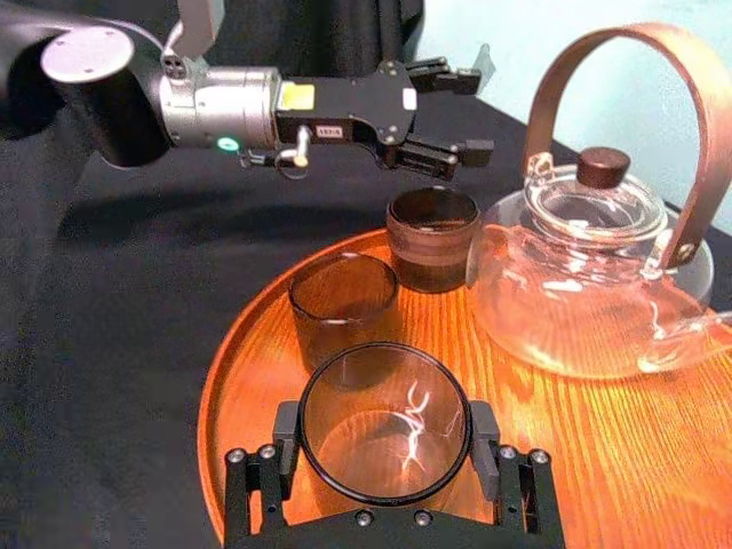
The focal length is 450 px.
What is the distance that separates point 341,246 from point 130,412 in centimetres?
19.8

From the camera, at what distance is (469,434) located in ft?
0.557

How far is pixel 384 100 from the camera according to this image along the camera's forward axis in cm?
31.4

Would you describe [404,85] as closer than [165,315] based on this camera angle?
Yes

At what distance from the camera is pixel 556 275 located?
249 millimetres

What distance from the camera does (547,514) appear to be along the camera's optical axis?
14.0 cm

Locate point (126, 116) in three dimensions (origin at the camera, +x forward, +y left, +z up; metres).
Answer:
(0.303, 0.164, 0.112)

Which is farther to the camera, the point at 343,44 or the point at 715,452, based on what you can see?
the point at 343,44

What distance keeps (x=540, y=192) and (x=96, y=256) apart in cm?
39.7

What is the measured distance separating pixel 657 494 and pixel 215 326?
0.960ft

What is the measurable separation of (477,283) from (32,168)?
76.7 centimetres

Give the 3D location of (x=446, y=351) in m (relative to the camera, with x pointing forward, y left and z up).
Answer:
(0.301, -0.052, -0.047)

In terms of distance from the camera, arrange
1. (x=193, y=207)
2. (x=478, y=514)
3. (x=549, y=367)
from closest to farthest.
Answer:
(x=478, y=514), (x=549, y=367), (x=193, y=207)

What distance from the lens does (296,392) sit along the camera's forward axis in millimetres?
280

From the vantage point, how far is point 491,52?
0.689 m

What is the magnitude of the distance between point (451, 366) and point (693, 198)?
15.9cm

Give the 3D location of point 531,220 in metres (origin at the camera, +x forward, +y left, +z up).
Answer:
(0.268, -0.097, 0.037)

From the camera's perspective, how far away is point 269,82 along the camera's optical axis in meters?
0.303

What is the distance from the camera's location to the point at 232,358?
0.302 m

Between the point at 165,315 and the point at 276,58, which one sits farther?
the point at 276,58

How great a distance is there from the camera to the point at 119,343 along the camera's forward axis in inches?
13.03

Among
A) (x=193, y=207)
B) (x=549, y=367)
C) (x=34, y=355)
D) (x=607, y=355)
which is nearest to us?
(x=607, y=355)

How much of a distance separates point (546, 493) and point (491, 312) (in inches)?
5.79
